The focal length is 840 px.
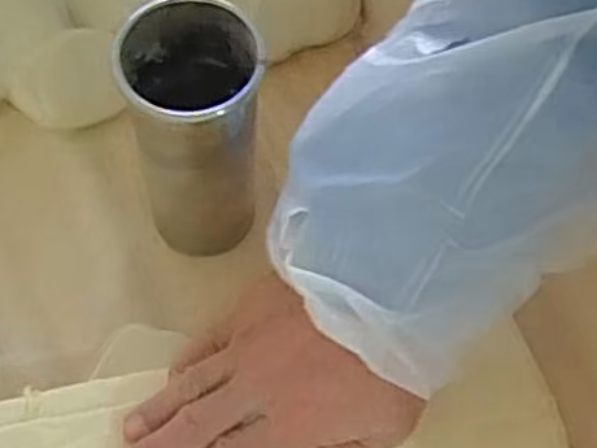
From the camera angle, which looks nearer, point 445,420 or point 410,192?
point 410,192

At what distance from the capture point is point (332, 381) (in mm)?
356

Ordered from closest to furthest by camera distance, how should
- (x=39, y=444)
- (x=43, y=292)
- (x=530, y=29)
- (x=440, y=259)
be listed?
1. (x=530, y=29)
2. (x=440, y=259)
3. (x=39, y=444)
4. (x=43, y=292)

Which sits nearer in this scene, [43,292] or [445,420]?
[445,420]

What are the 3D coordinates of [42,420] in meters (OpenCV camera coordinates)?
(-0.127, 0.097, 0.411)

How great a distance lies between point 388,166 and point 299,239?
0.05 m

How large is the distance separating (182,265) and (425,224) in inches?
7.83

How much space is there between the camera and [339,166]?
13.31 inches

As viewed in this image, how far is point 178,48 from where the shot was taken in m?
0.40

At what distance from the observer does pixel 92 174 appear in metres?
0.51

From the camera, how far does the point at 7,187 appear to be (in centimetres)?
49.7

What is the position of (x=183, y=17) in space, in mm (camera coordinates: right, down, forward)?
(-54, -96, 381)

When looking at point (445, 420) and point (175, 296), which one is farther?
point (175, 296)

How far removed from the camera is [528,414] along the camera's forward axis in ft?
1.40

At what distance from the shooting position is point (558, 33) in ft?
0.96

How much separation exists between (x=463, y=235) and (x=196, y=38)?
167 mm

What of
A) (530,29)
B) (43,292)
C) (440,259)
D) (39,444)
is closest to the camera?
(530,29)

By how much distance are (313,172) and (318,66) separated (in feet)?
0.75

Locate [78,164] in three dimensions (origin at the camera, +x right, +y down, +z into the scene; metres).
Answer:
(-0.136, -0.037, 0.506)

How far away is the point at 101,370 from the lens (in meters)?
0.45

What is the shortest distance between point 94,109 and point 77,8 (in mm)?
63

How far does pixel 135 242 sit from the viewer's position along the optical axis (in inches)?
19.06

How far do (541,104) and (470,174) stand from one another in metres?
0.04
